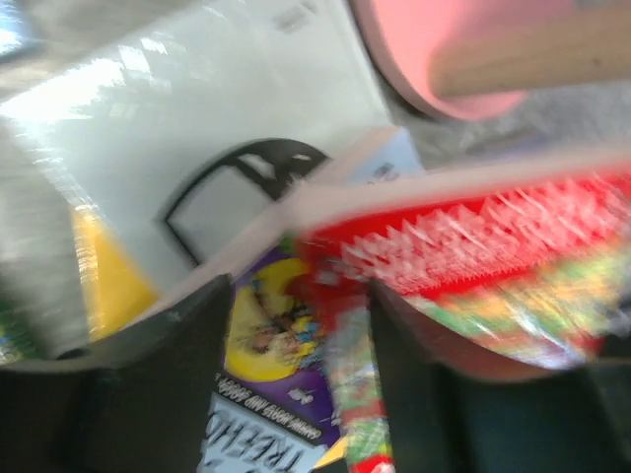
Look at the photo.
the surface at (243, 208) camera distance:
7.2 inches
the surface at (373, 403) distance to camera:
6.8 inches
distance from camera to the surface at (171, 265):
6.8 inches
measured depth of the surface at (85, 414):
2.2 inches
the surface at (261, 70) ↔ the surface at (171, 265) distance:
3.8 inches
